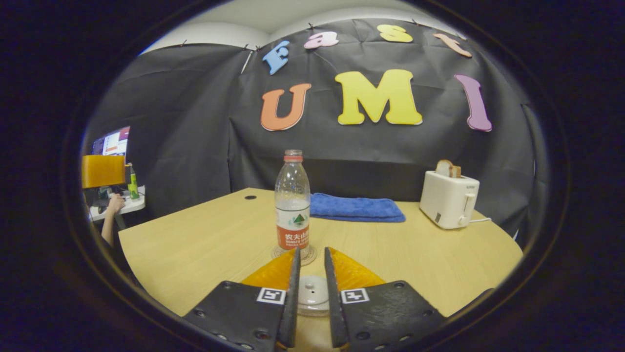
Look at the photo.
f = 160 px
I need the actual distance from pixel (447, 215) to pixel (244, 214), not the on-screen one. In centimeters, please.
63.4
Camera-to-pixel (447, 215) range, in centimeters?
30.4
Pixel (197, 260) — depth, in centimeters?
22.1
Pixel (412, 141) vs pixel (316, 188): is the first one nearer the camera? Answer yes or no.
Yes
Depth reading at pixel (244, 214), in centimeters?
50.0
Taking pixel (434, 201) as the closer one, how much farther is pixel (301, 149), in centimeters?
33.1
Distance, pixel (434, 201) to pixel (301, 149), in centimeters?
59.1
